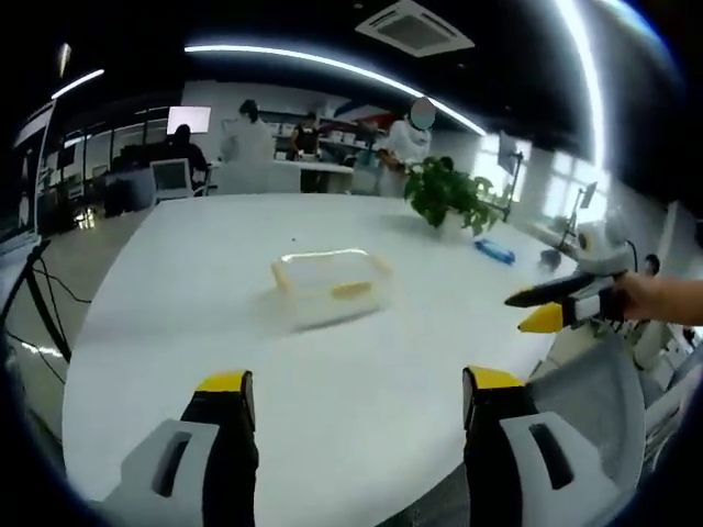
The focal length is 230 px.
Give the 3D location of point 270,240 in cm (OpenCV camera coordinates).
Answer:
(-22.7, -5.9, 57.3)

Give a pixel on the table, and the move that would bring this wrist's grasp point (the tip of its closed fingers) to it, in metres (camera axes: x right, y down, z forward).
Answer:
(198,286), offset (-0.289, -0.010, 0.226)

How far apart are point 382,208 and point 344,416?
1054 millimetres

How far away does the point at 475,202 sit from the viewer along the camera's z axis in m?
0.753

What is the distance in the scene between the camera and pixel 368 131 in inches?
158.97

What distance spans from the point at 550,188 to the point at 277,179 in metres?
4.623

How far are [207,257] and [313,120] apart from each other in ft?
15.642

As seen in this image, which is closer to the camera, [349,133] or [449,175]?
[449,175]

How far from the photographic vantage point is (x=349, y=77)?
3.689 metres

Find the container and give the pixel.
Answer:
(330, 286)

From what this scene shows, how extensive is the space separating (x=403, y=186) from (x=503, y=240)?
79.2 cm

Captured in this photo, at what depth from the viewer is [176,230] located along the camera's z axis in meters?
0.534

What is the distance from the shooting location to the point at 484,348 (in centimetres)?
34.1

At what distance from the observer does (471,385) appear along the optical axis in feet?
0.271

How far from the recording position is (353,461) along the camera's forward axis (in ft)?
0.544

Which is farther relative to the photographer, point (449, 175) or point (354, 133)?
point (354, 133)

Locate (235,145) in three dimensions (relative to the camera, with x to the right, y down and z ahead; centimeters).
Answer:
(-118.4, -113.8, 180.8)

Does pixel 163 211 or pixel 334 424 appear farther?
pixel 163 211

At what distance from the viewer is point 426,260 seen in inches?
24.81
